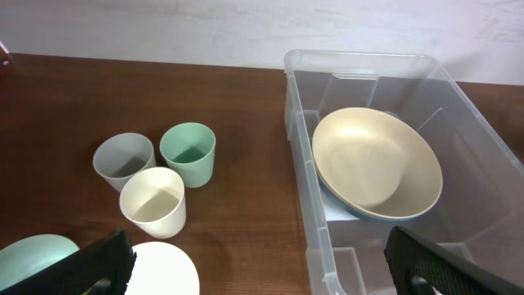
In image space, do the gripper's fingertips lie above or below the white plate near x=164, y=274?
Above.
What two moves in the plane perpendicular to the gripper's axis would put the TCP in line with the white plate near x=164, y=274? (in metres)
Left 0.122 metres, then down 0.216 metres.
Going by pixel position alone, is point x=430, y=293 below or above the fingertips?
Below.
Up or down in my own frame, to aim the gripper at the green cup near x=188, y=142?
Down.
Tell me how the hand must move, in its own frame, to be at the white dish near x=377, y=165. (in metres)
Right 0.204 metres, then down 0.161 metres, then forward 0.338 metres.
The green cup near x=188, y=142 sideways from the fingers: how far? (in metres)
Left 0.116 metres.
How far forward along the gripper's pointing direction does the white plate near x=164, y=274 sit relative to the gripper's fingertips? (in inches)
6.2 inches.
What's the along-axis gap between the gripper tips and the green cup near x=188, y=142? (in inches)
12.2 inches.
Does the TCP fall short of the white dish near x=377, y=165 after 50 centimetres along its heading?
No.
